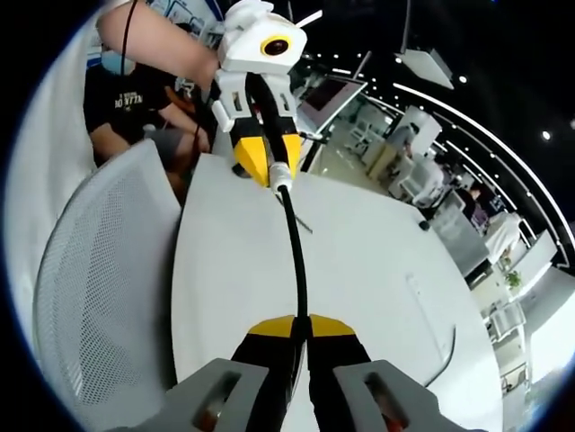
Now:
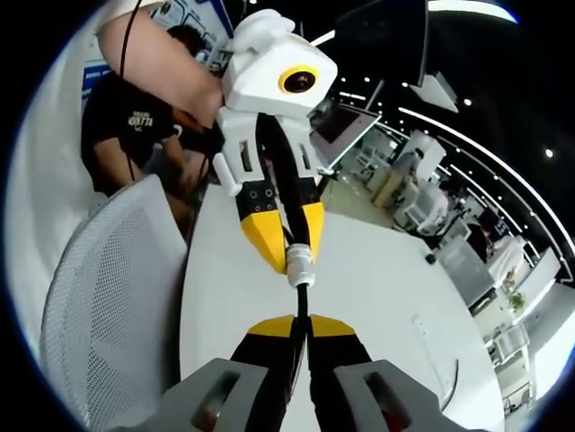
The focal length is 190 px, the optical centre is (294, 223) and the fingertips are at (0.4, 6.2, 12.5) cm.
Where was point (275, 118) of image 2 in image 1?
[260, 76]
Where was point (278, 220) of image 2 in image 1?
[262, 145]
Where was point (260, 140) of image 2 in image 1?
[249, 94]
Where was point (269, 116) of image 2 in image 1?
[256, 74]
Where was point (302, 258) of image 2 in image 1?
[281, 170]
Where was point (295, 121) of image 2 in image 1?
[277, 77]
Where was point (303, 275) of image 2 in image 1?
[281, 178]
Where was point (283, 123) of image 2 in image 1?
[267, 79]
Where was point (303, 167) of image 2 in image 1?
[283, 109]
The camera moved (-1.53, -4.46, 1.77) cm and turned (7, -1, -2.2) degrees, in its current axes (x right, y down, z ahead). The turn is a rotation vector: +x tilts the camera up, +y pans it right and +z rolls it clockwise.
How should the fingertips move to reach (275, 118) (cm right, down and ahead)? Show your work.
In image 1: (260, 76)
Lens distortion: too large to triangulate
Estimated depth ≈ 15.5 cm
Right of the camera ≈ -1.7 cm
Down from the camera ≈ -9.6 cm
Offset = (right, down, depth) - fingertips = (-1.7, -9.6, 15.5) - (0.4, 6.2, 12.5) = (-2.1, -15.8, 3.0) cm
If I closed now, would that point be between the fingertips? no
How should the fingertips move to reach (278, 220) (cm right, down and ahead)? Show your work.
In image 1: (262, 145)
Lens distortion: too large to triangulate
Estimated depth ≈ 13.4 cm
Right of the camera = (x - centre x) × depth / focal length = (278 - 294) × 13.4 / 190 = -1.1 cm
Down from the camera = (y - centre y) × depth / focal length = (220 - 223) × 13.4 / 190 = -0.2 cm
Offset = (right, down, depth) - fingertips = (-1.1, -0.2, 13.4) - (0.4, 6.2, 12.5) = (-1.5, -6.4, 0.9) cm
If I closed now, would that point be between the fingertips? no
